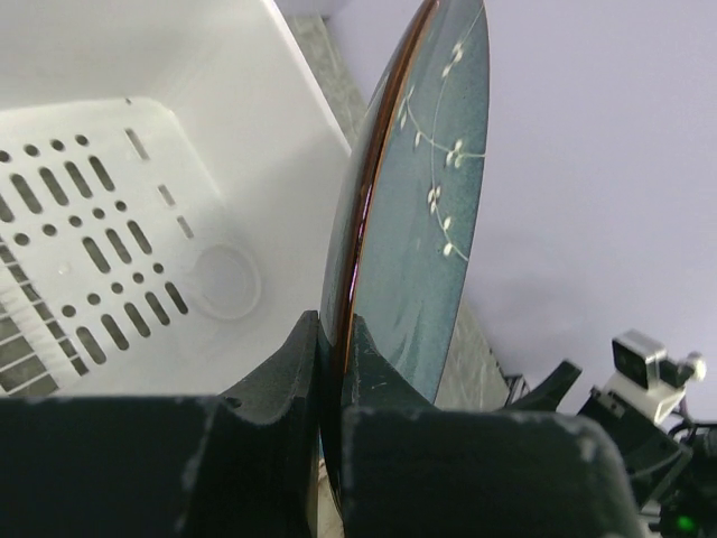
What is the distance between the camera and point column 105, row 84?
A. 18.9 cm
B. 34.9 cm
B
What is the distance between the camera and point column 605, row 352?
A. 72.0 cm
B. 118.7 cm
A
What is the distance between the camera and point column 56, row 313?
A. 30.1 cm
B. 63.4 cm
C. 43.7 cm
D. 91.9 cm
A
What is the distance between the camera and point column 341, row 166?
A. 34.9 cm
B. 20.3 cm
A
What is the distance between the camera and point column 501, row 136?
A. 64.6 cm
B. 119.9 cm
A
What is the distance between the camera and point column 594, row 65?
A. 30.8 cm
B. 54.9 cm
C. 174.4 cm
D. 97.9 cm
B
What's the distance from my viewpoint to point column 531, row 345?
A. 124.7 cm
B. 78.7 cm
B
